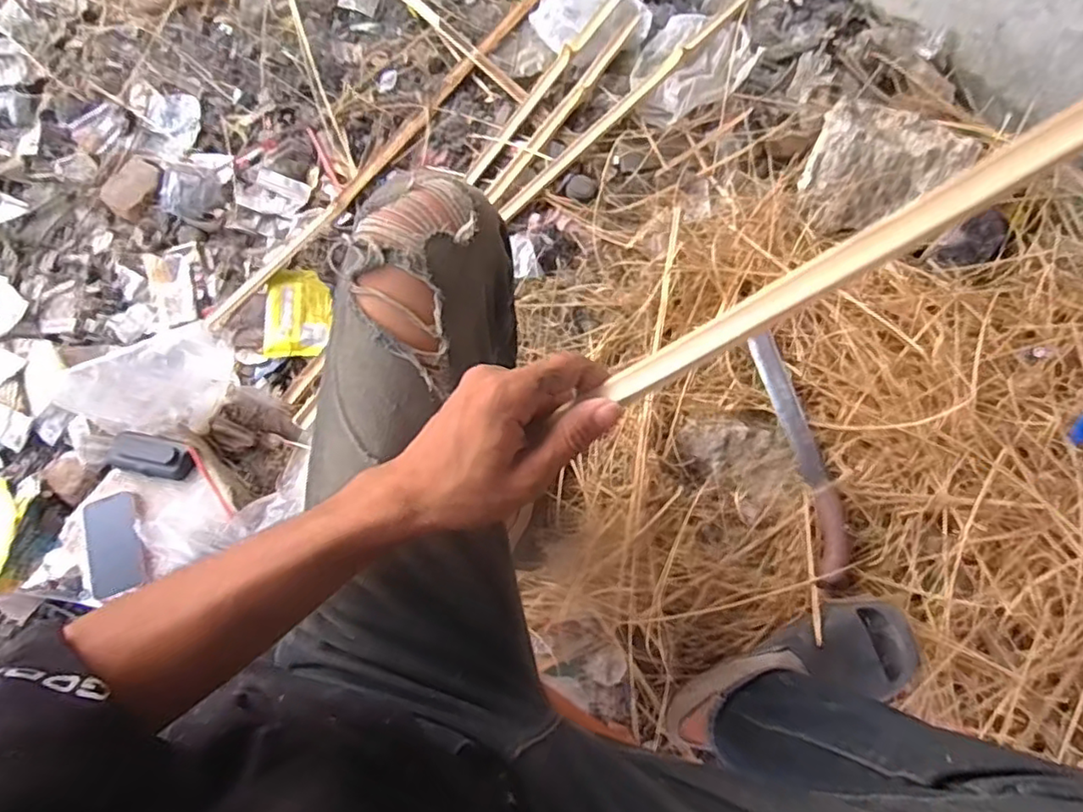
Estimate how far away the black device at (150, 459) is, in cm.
81.6
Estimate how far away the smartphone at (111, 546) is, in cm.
83.7
